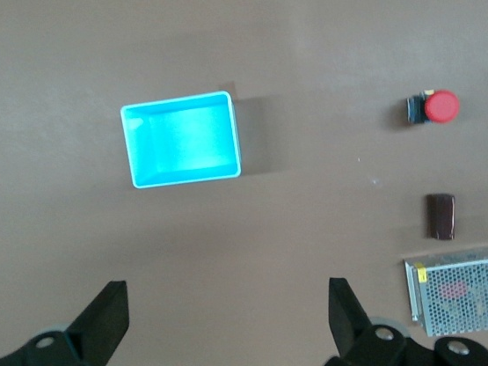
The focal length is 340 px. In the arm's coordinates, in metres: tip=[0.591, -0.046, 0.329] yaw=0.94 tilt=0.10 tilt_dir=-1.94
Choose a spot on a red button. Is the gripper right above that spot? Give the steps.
Red button: pixel (443, 104)
Spot straight below the gripper: (267, 174)
Error right in the picture ~ 0.214 m
Error up in the picture ~ 0.095 m
Picture right, in the arm's axes = (cos(yaw), sin(yaw)) = (cos(0.94), sin(0.94)) = (0.590, 0.808)
Picture up, in the arm's axes = (-sin(yaw), cos(yaw)) = (-0.808, 0.590)
Move = error right * picture right + error up * picture up = 0.214 * (0.590, 0.808) + 0.095 * (-0.808, 0.590) = (0.049, 0.229) m
Target = tip + move = (0.591, -0.046) + (0.049, 0.229) = (0.640, 0.183) m
Distance to move = sqrt(0.049**2 + 0.229**2) = 0.234 m
Lined up (within 0.02 m)? 0.234 >= 0.02, so no
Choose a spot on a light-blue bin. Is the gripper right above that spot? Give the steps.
Light-blue bin: pixel (181, 139)
Spot straight below the gripper: (267, 174)
Error right in the picture ~ -0.128 m
Error up in the picture ~ 0.053 m
Picture right, in the arm's axes = (cos(yaw), sin(yaw)) = (cos(0.94), sin(0.94)) = (0.590, 0.808)
Picture up, in the arm's axes = (-sin(yaw), cos(yaw)) = (-0.808, 0.590)
Move = error right * picture right + error up * picture up = -0.128 * (0.590, 0.808) + 0.053 * (-0.808, 0.590) = (-0.118, -0.072) m
Target = tip + move = (0.591, -0.046) + (-0.118, -0.072) = (0.473, -0.118) m
Distance to move = sqrt((-0.118)**2 + (-0.072)**2) = 0.138 m
Lined up (within 0.02 m)? 0.138 >= 0.02, so no
